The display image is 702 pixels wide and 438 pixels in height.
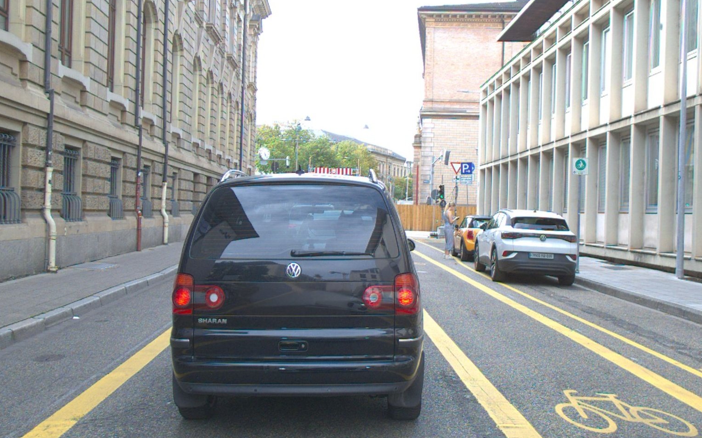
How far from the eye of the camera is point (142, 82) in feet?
79.8

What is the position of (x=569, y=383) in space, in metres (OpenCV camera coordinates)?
(1.98, 1.43, 6.81)

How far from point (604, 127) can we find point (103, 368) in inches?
798

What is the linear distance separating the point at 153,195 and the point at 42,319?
15.1 m

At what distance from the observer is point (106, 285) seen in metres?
13.5

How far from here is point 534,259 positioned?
646 inches

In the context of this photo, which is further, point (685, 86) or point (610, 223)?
point (610, 223)

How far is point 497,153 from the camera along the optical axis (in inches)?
1613

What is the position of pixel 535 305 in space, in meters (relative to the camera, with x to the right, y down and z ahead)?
(3.12, 1.40, 12.62)

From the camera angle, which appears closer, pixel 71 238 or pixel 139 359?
pixel 139 359

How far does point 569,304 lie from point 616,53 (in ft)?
42.3

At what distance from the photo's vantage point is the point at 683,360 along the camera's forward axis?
824 centimetres

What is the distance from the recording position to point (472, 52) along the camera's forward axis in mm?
64372

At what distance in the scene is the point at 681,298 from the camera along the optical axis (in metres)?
13.5

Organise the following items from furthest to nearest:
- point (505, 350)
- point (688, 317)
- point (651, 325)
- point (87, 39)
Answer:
1. point (87, 39)
2. point (688, 317)
3. point (651, 325)
4. point (505, 350)

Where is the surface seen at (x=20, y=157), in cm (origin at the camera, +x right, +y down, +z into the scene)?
(-617, -109, 1383)

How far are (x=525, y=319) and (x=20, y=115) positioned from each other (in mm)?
9507

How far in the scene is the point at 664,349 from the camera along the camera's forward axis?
897cm

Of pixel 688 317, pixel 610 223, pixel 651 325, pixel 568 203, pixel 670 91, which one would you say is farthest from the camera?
pixel 568 203

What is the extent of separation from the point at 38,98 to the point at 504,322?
9.52 metres

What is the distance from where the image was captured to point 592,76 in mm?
25381

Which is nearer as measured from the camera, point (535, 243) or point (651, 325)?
point (651, 325)

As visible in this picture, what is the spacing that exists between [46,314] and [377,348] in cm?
679
